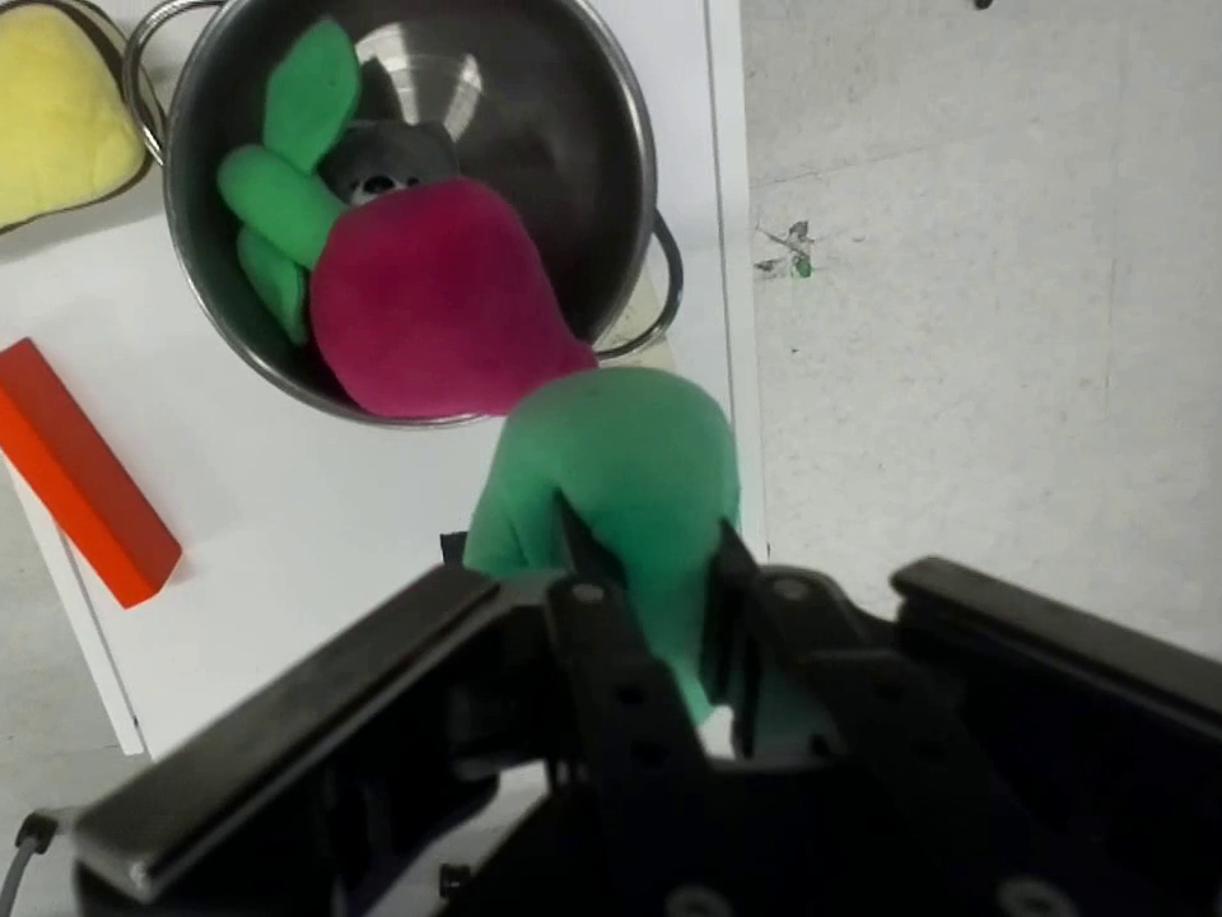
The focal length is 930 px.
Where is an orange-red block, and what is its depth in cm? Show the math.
Location: (70, 471)
Edge pixels: (41, 499), (109, 447)
Apparent span = √((109 − 41)² + (499 − 447)²) = 86 px
Actual span ≈ 2.8 cm
Distance = focal length × actual span ÷ apparent span = 930 × 2.8 ÷ 86 = 30.3 cm
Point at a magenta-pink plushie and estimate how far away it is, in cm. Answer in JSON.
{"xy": [442, 298], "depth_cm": 21.6}
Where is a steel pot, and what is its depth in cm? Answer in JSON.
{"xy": [555, 115], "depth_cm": 25.0}
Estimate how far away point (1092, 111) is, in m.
1.018
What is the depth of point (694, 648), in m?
0.143
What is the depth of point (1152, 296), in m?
1.096
